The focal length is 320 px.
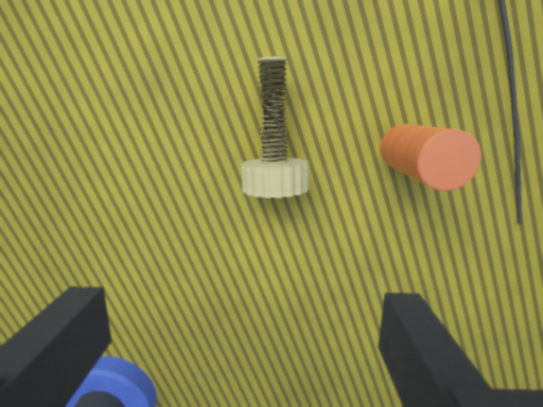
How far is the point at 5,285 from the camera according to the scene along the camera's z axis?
0.964 feet

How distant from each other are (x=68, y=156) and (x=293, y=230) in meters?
0.190

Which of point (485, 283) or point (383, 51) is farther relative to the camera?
point (485, 283)

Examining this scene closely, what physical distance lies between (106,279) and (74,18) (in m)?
0.208

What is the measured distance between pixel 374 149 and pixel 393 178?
28mm

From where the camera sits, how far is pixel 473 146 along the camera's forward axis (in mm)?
174

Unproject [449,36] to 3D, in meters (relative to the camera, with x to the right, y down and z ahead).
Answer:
(0.124, -0.117, 0.226)

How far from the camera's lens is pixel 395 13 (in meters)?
0.223

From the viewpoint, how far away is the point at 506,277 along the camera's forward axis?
0.275 metres

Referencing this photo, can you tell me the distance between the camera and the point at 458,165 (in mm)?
177

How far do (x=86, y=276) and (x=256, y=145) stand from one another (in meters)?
0.191

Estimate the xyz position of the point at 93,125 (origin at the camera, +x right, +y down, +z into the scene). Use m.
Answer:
(-0.138, -0.060, 0.251)

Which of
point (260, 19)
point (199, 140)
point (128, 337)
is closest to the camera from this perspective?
point (260, 19)

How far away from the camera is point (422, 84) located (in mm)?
235

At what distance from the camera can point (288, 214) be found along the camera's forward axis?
26.6cm

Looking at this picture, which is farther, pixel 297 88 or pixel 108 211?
pixel 108 211

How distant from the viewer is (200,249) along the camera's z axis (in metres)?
0.277

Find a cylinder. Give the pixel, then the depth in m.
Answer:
[432, 155], 0.176 m

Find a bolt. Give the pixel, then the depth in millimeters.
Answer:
(274, 162), 221 millimeters
